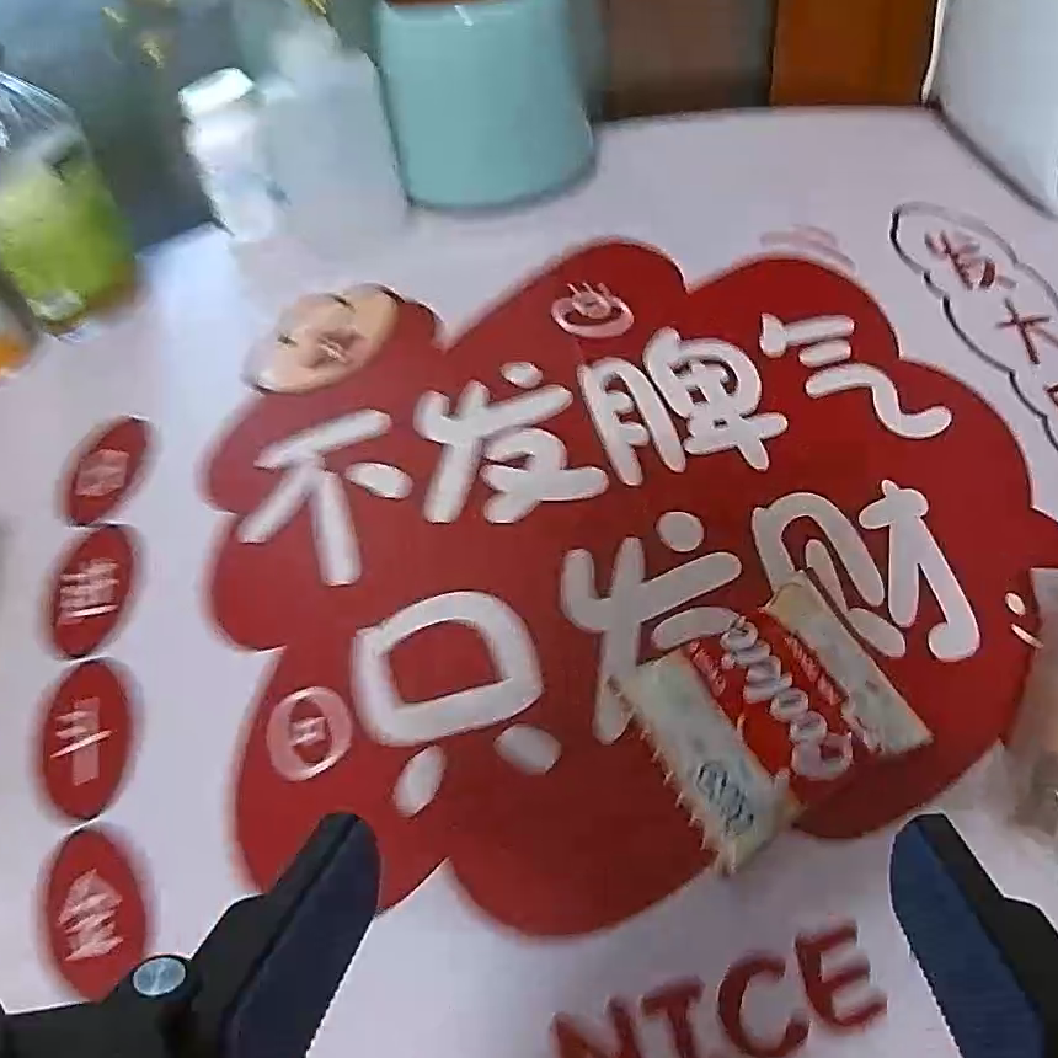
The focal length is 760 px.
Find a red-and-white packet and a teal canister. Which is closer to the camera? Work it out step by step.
Red-and-white packet: at (764, 715), depth ≈ 21.4 cm
Teal canister: at (477, 48), depth ≈ 27.5 cm
Comparison: 21.4 < 27.5
Closer to the camera: red-and-white packet
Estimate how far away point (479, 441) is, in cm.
28.4
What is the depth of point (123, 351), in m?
0.33
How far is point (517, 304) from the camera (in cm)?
32.3
